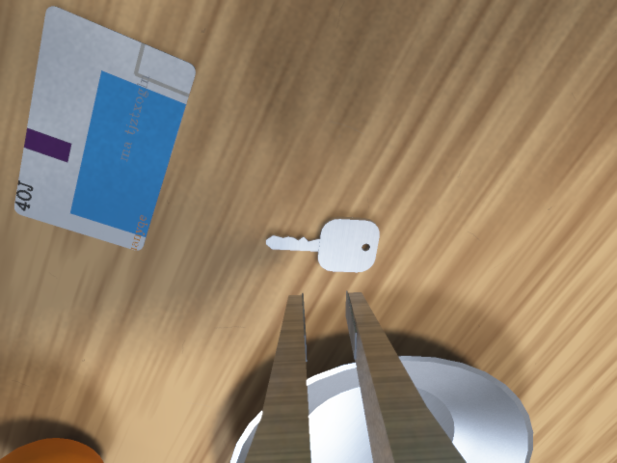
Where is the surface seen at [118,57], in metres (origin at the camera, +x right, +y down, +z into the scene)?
(-0.071, -0.065, 0.162)

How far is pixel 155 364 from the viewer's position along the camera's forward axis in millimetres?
228

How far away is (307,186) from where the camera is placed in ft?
0.627

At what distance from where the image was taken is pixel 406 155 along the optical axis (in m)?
0.188

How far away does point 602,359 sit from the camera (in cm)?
25.2

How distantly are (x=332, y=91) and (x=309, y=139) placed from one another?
0.021 meters

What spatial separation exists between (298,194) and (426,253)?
70 millimetres

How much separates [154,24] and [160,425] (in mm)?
208

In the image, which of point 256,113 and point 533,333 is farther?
point 533,333

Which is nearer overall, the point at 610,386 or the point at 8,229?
the point at 8,229

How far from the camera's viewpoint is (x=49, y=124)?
17.0cm

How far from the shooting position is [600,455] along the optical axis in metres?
0.292

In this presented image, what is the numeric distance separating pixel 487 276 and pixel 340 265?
7.6cm

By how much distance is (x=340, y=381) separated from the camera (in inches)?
8.91

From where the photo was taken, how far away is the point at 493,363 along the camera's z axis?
0.247 m

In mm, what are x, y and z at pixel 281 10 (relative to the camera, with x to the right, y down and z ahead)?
(-10, -81, 160)
